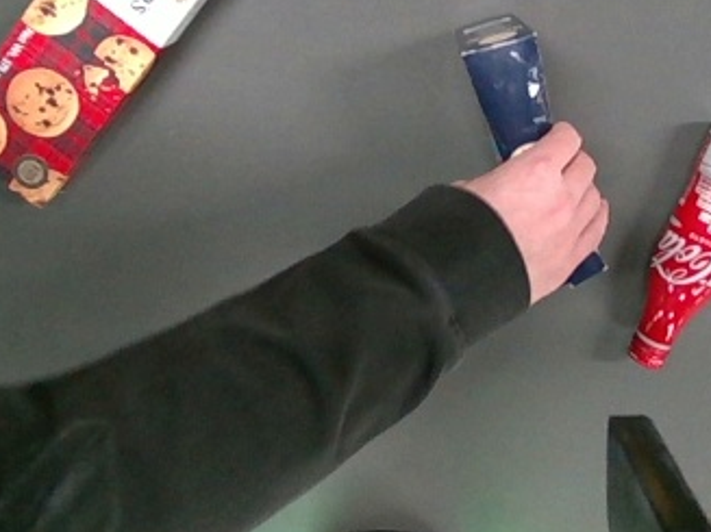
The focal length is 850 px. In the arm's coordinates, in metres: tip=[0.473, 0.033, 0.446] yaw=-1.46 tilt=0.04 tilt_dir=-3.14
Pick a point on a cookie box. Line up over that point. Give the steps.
Cookie box: pixel (507, 83)
Going straight down, the gripper lands at: (398, 96)
Gap right in the picture ≈ 0.070 m
Gap up in the picture ≈ 0.015 m
Picture right, in the arm's axes = (cos(yaw), sin(yaw)) = (cos(-1.46), sin(-1.46)) = (0.111, -0.994)
Picture up, in the arm's axes = (-sin(yaw), cos(yaw)) = (0.994, 0.111)
Move = gap right × picture right + gap up × picture up = 0.070 × (0.111, -0.994) + 0.015 × (0.994, 0.111) = (0.023, -0.068) m
Target = tip + move = (0.473, 0.033) + (0.023, -0.068) = (0.496, -0.035) m
Distance to move = √(0.023² + (-0.068)²) = 0.072 m
Lined up already (within 0.02 m)? 0.072 ≥ 0.02, so no
